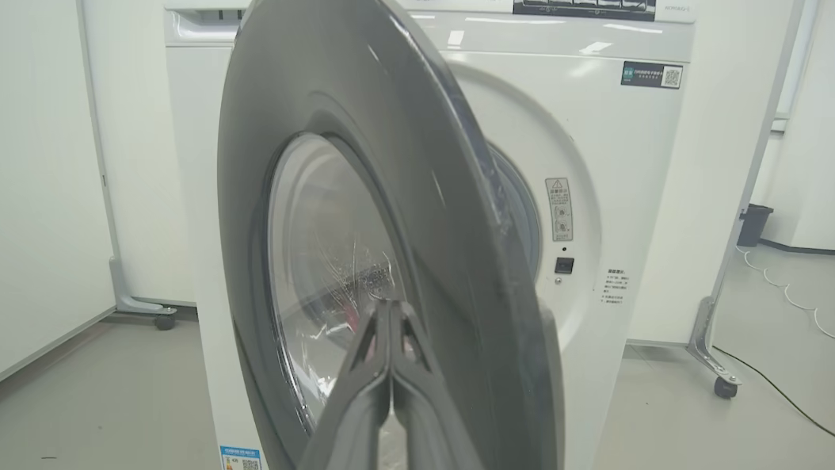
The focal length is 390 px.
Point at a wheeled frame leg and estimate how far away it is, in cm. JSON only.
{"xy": [726, 386], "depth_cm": 97.9}
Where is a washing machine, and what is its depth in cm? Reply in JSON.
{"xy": [500, 97], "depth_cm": 40.6}
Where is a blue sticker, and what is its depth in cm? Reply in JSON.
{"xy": [240, 459], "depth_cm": 58.7}
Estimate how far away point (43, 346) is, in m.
0.86
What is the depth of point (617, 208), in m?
0.43
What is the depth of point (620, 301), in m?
0.47
